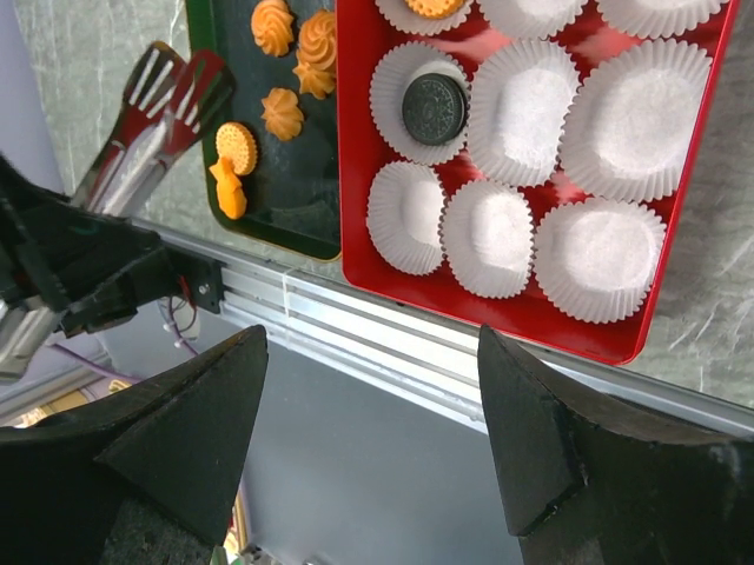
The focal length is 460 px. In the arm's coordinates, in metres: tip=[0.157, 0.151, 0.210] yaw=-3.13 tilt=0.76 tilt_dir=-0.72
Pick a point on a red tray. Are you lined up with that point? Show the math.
Red tray: at (524, 317)
Going straight down, the gripper lands at: (545, 218)
Error right in the picture ~ -0.002 m
Error up in the picture ~ -0.064 m
Picture right, in the arm's axes = (cos(yaw), sin(yaw)) = (cos(-3.13), sin(-3.13)) = (-1.000, -0.012)
Picture up, in the arm's axes = (-sin(yaw), cos(yaw)) = (0.012, -1.000)
Move = error right * picture right + error up * picture up = -0.002 * (-1.000, -0.012) + (-0.064) * (0.012, -1.000) = (0.001, 0.064) m
Goal = tip + move = (0.157, 0.151) + (0.001, 0.064) = (0.158, 0.215) m
Length of the move = sqrt(0.001**2 + 0.064**2) = 0.064 m
Lined up (within 0.02 m)? 0.064 >= 0.02, so no
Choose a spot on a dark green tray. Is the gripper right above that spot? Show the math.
Dark green tray: at (291, 188)
Going straight down, the gripper lands at: (545, 218)
Error right in the picture ~ -0.237 m
Error up in the picture ~ -0.013 m (measured parallel to the ground, though from here the point appears above the landing spot)
Picture right, in the arm's axes = (cos(yaw), sin(yaw)) = (cos(-3.13), sin(-3.13)) = (-1.000, -0.012)
Picture up, in the arm's axes = (-sin(yaw), cos(yaw)) = (0.012, -1.000)
Move = error right * picture right + error up * picture up = -0.237 * (-1.000, -0.012) + (-0.013) * (0.012, -1.000) = (0.237, 0.016) m
Goal = tip + move = (0.157, 0.151) + (0.237, 0.016) = (0.394, 0.167) m
Length of the move = sqrt(0.237**2 + 0.016**2) = 0.238 m
Lined up (within 0.02 m)? 0.238 >= 0.02, so no
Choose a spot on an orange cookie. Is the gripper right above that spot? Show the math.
Orange cookie: at (265, 24)
Going straight down, the gripper lands at: (545, 218)
Error right in the picture ~ -0.236 m
Error up in the picture ~ 0.120 m
Picture right, in the arm's axes = (cos(yaw), sin(yaw)) = (cos(-3.13), sin(-3.13)) = (-1.000, -0.012)
Picture up, in the arm's axes = (-sin(yaw), cos(yaw)) = (0.012, -1.000)
Move = error right * picture right + error up * picture up = -0.236 * (-1.000, -0.012) + 0.120 * (0.012, -1.000) = (0.237, -0.117) m
Goal = tip + move = (0.157, 0.151) + (0.237, -0.117) = (0.394, 0.034) m
Length of the move = sqrt(0.237**2 + (-0.117)**2) = 0.264 m
Lined up (within 0.02 m)? 0.264 >= 0.02, so no
